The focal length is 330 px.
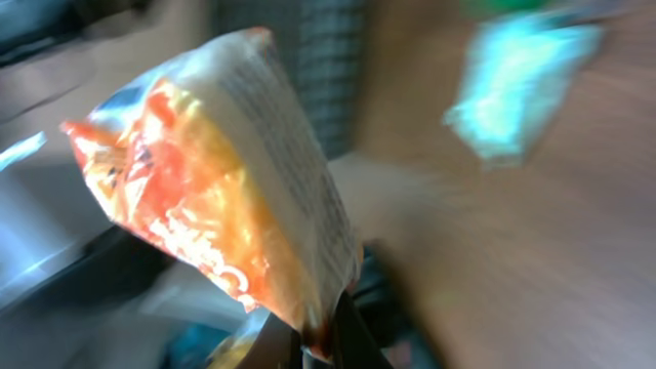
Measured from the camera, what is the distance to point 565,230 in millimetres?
254

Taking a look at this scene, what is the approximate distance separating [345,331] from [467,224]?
0.325m

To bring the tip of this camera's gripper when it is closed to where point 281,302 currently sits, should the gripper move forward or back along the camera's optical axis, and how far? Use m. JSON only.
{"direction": "back", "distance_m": 0.027}

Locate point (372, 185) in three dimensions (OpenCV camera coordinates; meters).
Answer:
(0.080, 0.003, 0.565)

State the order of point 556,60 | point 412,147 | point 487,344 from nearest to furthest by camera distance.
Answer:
point 556,60 < point 487,344 < point 412,147

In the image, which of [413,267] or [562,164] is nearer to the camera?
[562,164]

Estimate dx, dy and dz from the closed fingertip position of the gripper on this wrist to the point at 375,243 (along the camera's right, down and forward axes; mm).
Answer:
(87, 69, 476)

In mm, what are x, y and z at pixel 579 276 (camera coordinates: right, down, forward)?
(190, 70, 246)

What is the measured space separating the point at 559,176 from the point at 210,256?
278mm

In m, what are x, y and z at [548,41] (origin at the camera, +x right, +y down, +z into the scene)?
(0.160, -0.101, 0.235)

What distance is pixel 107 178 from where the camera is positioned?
7.0 centimetres

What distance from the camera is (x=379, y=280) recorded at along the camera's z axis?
1.825 ft

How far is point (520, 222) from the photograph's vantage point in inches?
11.46

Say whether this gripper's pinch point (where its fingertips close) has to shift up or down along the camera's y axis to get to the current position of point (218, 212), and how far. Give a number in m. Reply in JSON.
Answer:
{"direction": "up", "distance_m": 0.029}

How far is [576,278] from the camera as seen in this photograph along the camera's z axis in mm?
248

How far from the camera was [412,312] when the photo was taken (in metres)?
0.475

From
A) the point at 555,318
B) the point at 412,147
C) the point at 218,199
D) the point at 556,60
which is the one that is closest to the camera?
the point at 218,199

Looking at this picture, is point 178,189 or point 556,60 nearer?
point 178,189

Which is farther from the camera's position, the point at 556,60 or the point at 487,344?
the point at 487,344

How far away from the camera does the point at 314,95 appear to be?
1.920 ft

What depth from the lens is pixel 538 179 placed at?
27.2 cm

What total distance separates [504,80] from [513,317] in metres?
0.213

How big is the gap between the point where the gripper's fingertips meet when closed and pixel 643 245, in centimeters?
23.0

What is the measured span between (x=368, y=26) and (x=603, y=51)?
37.2 cm

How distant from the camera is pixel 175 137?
0.065 m

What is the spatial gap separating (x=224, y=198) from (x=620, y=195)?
262 millimetres

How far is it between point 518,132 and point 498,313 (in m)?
0.175
